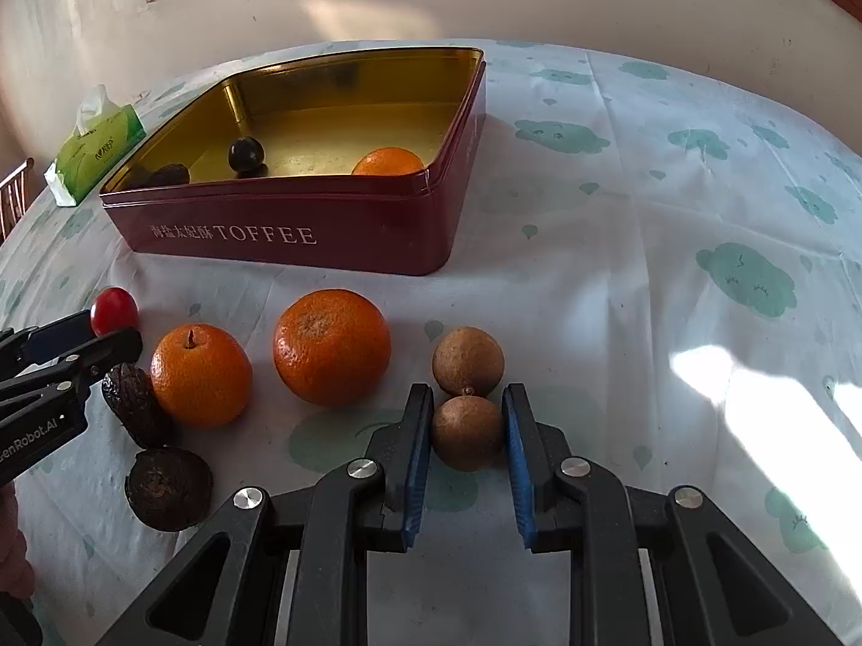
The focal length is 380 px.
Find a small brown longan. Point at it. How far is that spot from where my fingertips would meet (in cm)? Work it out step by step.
Where the fingertips would meet: at (469, 404), depth: about 12.9 cm
Small brown longan: at (467, 361), depth: about 11.5 cm
Forward = object depth - fingertip depth = 11.5 - 12.9 = -1.4 cm
Right of the fingertips: about -0.1 cm
Down from the fingertips: about -1.8 cm
Total distance = sqrt(forward^2 + right^2 + down^2) = sqrt((-1.4)^2 + (-0.1)^2 + (-1.8)^2) = 2.3 cm
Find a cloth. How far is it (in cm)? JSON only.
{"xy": [703, 289], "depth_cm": 15.6}
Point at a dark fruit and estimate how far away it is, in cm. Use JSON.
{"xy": [169, 483], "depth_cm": 8.8}
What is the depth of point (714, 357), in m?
0.135
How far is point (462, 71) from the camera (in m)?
0.243
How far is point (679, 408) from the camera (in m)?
0.123
